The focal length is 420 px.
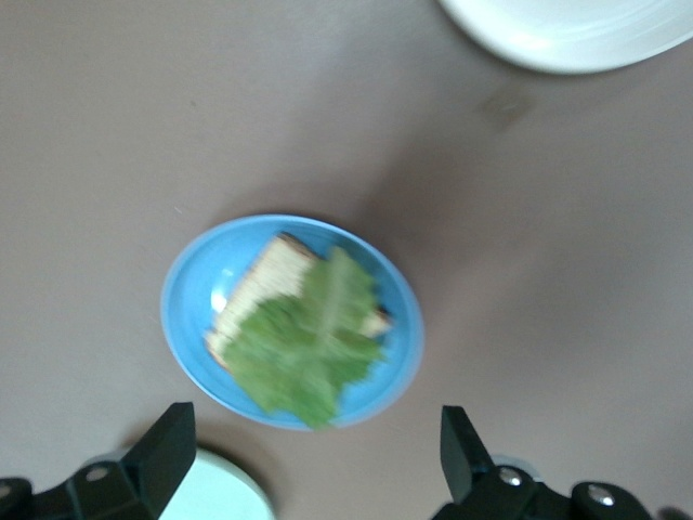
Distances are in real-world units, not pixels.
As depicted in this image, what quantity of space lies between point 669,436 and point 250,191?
1.376ft

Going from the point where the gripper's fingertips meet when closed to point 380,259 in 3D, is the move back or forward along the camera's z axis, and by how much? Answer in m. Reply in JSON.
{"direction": "forward", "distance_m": 0.131}

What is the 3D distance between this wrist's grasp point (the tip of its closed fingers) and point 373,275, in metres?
0.152

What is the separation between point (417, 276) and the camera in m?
0.320

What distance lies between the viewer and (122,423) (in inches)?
16.57

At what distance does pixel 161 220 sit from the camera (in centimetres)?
31.4

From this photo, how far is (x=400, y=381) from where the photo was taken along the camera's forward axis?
0.342 metres

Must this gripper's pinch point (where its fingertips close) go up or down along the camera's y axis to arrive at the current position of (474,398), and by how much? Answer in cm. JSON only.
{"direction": "down", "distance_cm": 6.1}

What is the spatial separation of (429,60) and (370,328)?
7.48 inches

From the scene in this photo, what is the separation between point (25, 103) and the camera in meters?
0.282

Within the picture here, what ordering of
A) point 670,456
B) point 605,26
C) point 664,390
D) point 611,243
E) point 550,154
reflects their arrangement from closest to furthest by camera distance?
1. point 605,26
2. point 550,154
3. point 611,243
4. point 664,390
5. point 670,456

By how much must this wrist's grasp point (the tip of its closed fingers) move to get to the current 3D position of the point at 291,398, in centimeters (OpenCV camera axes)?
(-3.6, 5.2, 18.0)

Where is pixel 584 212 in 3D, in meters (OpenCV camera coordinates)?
(0.162, -0.034, 0.287)

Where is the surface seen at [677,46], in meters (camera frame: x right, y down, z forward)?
(0.188, -0.123, 0.238)

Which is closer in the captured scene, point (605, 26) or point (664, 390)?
point (605, 26)

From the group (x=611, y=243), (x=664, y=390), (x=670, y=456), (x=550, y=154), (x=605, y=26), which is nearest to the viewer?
(x=605, y=26)

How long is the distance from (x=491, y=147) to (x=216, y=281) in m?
0.219

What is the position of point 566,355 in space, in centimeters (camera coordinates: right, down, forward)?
(17.9, 7.7, 34.2)

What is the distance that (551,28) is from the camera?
0.229 metres

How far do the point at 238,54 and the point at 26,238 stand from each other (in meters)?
0.231

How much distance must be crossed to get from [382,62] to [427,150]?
61 mm

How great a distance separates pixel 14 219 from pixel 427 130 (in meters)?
0.320

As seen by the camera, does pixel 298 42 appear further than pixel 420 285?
No

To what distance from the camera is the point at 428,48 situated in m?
0.247

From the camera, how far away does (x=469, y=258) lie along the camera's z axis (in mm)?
309

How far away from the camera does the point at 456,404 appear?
1.230 feet
